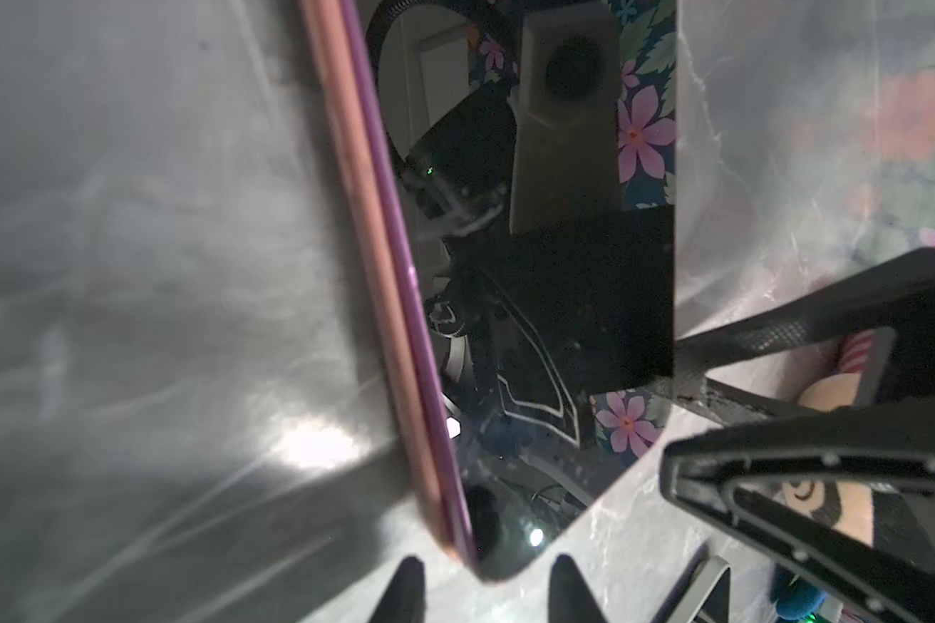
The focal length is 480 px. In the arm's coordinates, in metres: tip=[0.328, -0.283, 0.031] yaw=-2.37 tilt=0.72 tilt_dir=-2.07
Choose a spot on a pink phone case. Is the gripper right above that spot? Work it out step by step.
Pink phone case: at (352, 189)
Spot straight below the gripper: (466, 567)
Gap right in the picture ≈ -0.016 m
Gap up in the picture ≈ 0.071 m
Picture right, in the arm's axes = (cos(yaw), sin(yaw)) = (cos(-2.37), sin(-2.37)) = (-0.717, -0.697)
Picture up, in the arm's axes = (-sin(yaw), cos(yaw)) = (0.697, -0.717)
Move = gap right × picture right + gap up × picture up = -0.016 × (-0.717, -0.697) + 0.071 × (0.697, -0.717) = (0.061, -0.040) m
Target = tip + move = (0.328, -0.283) + (0.061, -0.040) = (0.389, -0.323) m
Distance to move = √(0.061² + (-0.040)²) = 0.073 m
Lined up (within 0.02 m)? 0.073 ≥ 0.02, so no
